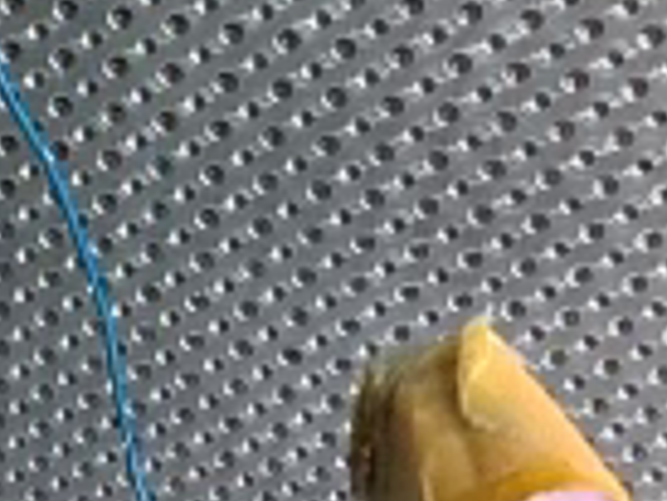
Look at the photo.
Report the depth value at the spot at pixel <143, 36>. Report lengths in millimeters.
518 millimeters
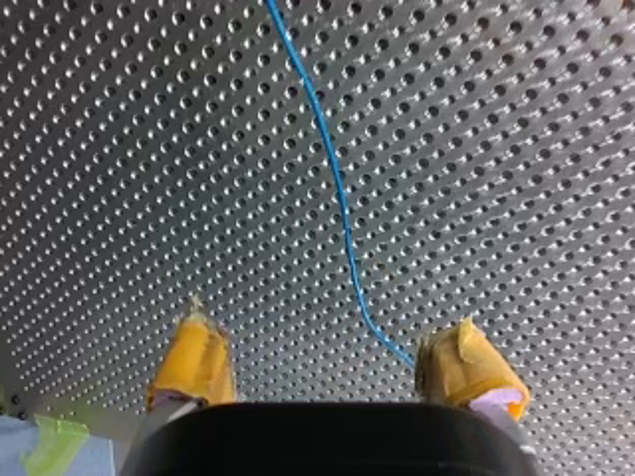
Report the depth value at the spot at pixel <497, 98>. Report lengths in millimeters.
400 millimeters
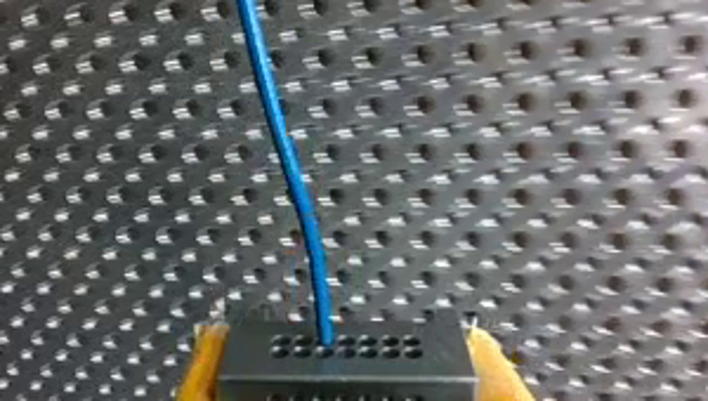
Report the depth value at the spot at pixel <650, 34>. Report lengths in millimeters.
274 millimeters
